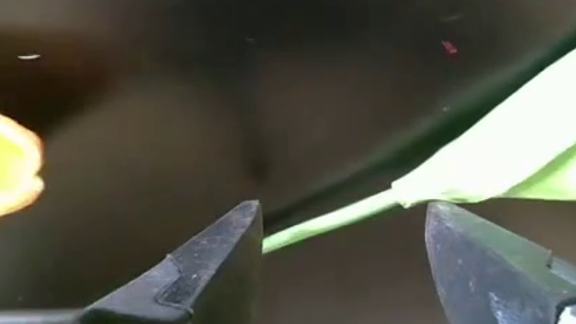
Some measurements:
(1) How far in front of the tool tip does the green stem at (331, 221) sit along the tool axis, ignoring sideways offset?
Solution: 1.8cm
